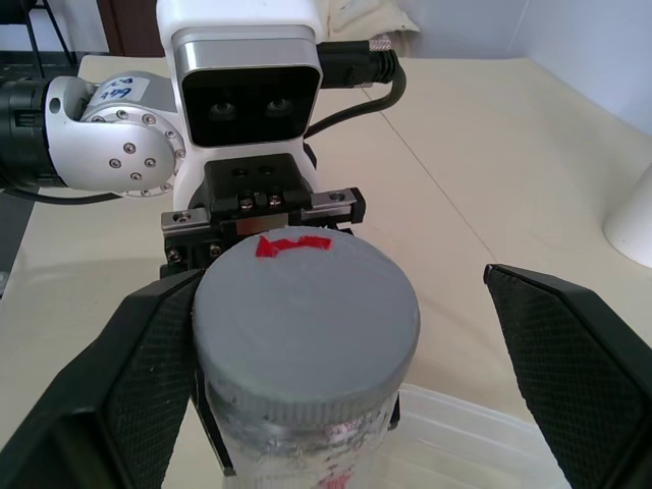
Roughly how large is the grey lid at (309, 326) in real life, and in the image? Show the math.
Actual span ≈ 4.4 cm
Opposite edges: (194, 326), (419, 326)
Apparent span = 419 - 194 = 225 px
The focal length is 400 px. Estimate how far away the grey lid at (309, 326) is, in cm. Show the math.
Distance from the camera = focal length · actual span / apparent span = 400 · 4.4 / 225 = 7.8 cm
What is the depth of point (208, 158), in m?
0.150
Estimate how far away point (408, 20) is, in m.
1.032
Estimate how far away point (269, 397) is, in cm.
6.7
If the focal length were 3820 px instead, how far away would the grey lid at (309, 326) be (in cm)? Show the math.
Distance from the camera = focal length · actual span / apparent span = 3820 · 4.4 / 225 = 74.7 cm
